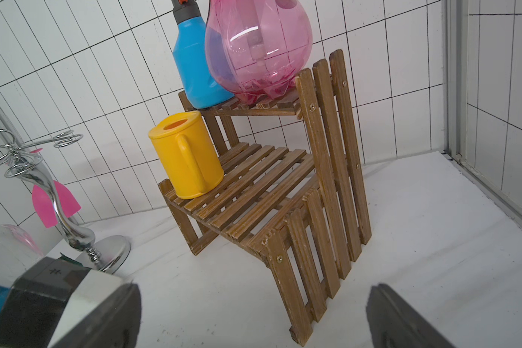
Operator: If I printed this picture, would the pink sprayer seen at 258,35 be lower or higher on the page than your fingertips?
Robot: higher
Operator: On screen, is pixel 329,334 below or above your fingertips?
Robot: below
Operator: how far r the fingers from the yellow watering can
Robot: ~32.4 cm
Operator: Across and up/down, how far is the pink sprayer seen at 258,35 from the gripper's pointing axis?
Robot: 0.2 cm to the right, 7.2 cm up
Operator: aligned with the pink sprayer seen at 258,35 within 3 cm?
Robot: no
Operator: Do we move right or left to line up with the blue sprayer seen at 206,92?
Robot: left
